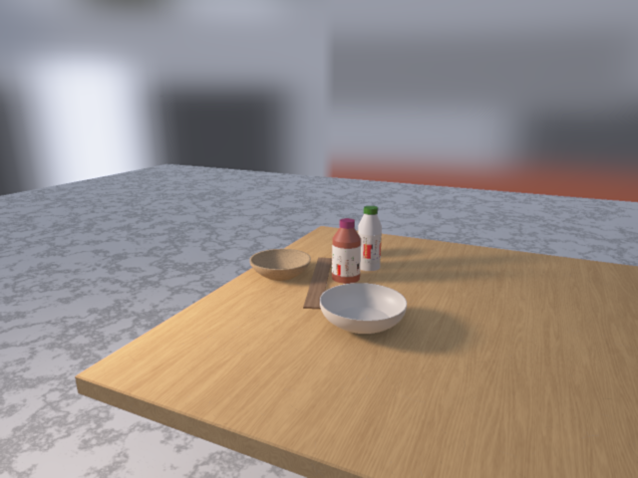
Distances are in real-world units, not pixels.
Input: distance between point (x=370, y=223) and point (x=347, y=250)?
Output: 94 millimeters
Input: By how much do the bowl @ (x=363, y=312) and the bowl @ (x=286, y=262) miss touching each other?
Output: 129 millimeters
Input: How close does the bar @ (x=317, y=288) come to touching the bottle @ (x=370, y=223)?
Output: 58 millimeters
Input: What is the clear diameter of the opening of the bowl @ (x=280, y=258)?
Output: 118 millimeters
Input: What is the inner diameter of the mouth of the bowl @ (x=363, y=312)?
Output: 135 millimeters
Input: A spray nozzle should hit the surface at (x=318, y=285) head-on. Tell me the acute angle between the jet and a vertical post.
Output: 0°
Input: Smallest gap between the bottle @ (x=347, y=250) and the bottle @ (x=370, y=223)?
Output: 30 millimeters
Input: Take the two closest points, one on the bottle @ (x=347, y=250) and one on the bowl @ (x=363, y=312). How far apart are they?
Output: 98 millimeters
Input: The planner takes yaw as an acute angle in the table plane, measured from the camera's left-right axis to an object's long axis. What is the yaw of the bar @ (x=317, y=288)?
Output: 84°
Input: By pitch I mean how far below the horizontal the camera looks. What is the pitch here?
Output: 18°
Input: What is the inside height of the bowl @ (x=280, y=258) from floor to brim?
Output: 33 millimeters
